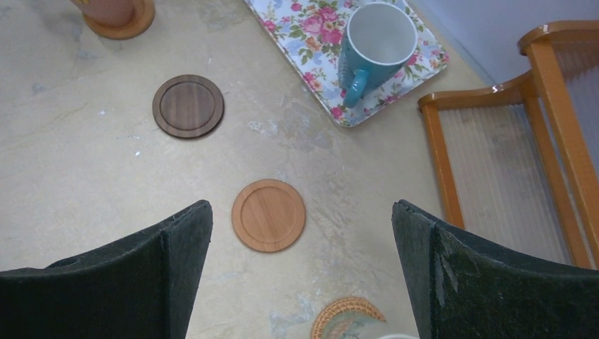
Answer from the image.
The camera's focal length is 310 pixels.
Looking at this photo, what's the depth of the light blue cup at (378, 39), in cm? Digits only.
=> 37.9
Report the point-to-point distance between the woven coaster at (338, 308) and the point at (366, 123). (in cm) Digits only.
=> 24.3
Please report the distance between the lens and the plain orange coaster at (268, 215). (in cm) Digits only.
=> 37.7
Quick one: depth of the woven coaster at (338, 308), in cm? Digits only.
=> 36.5
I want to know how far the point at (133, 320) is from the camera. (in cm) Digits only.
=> 8.1
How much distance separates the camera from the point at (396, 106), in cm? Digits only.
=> 44.1
